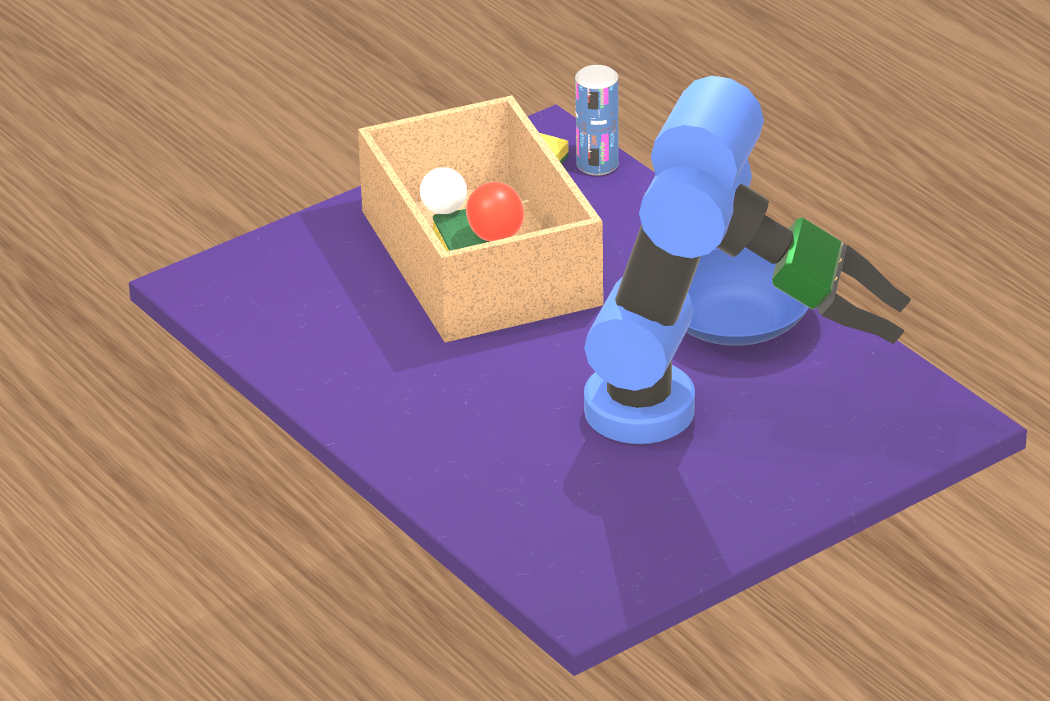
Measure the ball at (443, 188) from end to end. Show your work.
Physical span: about 5.5 cm
Edges: (443, 167), (443, 213)
Span in the image = 213 - 167 = 46 px
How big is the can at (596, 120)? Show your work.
Physical span: about 14.1 cm
Edges: (596, 65), (596, 175)
Span in the image = 175 - 65 = 110 px
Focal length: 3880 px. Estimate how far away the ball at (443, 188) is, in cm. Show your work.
Distance from the camera = focal length * physical span / span in the image = 3880 * 5.5 / 46 = 463.9 cm
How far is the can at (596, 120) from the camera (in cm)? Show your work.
Distance from the camera = focal length * physical span / span in the image = 3880 * 14.1 / 110 = 497.3 cm
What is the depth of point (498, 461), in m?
4.367
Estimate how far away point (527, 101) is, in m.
6.615
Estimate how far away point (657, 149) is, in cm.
415.5
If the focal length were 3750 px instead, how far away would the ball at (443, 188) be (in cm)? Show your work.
Distance from the camera = focal length * physical span / span in the image = 3750 * 5.5 / 46 = 448.4 cm
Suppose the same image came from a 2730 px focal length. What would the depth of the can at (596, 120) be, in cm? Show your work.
Distance from the camera = focal length * physical span / span in the image = 2730 * 14.1 / 110 = 349.9 cm
